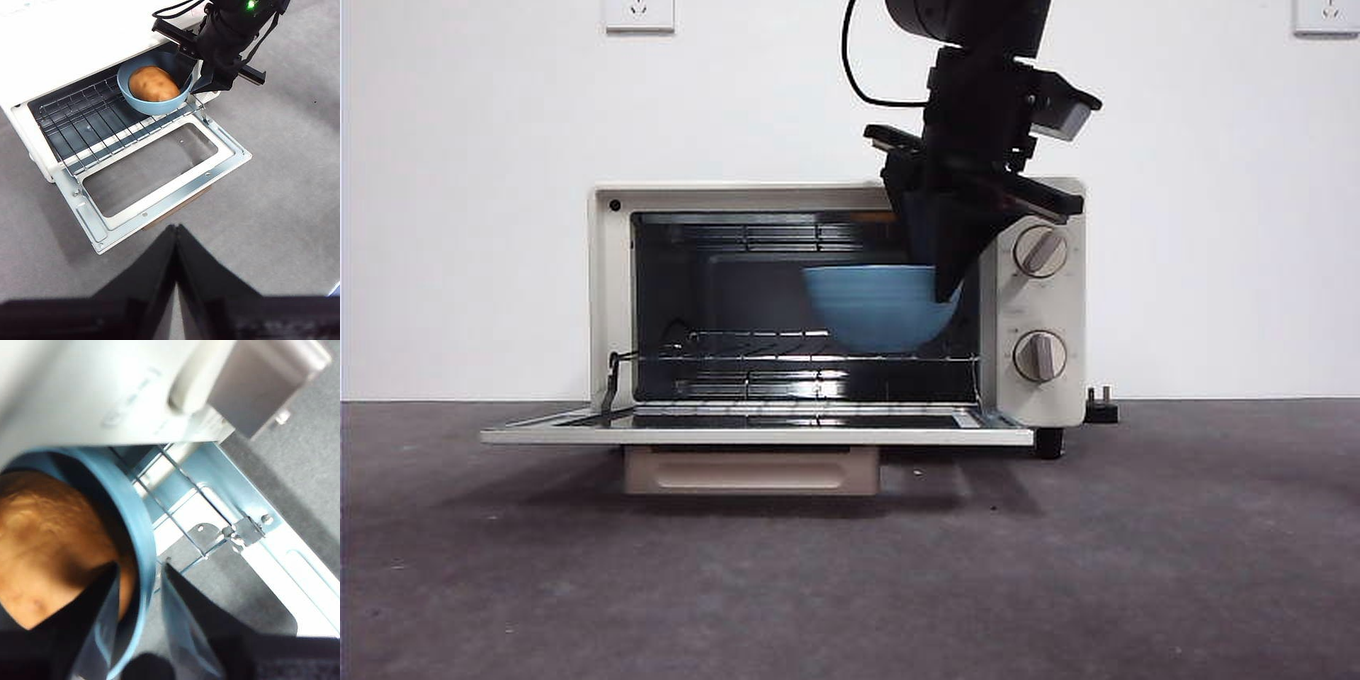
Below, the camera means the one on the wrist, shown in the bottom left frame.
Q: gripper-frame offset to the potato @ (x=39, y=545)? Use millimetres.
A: left: 38, up: 18, back: 11
